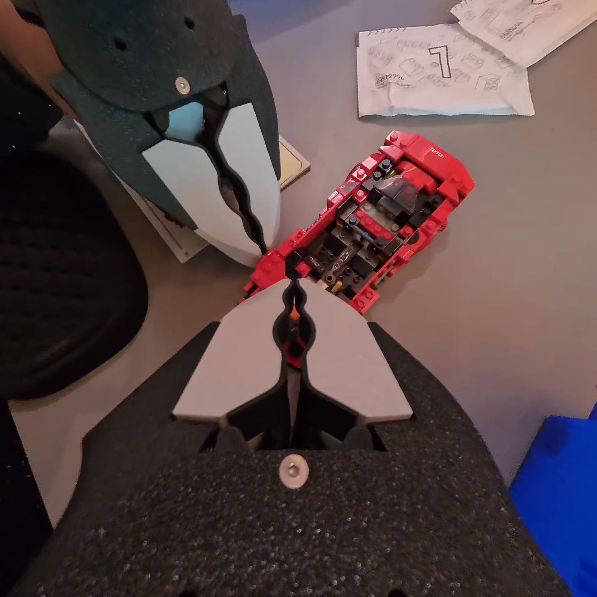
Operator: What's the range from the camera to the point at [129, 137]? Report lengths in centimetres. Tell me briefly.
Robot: It's roughly 11.0 cm from the lens.
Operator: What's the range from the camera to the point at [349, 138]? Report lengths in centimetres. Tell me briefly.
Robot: It's roughly 20.5 cm from the lens.
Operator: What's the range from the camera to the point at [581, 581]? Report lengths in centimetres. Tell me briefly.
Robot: It's roughly 9.1 cm from the lens.
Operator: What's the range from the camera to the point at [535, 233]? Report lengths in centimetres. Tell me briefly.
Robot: It's roughly 17.7 cm from the lens.
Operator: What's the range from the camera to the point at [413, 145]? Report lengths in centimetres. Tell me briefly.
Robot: It's roughly 16.2 cm from the lens.
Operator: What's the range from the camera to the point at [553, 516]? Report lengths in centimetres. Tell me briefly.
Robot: It's roughly 11.2 cm from the lens.
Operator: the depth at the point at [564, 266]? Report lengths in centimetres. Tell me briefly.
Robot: Roughly 17.1 cm.
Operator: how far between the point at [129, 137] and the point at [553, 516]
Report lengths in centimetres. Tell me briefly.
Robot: Around 25.3 cm, point to point.
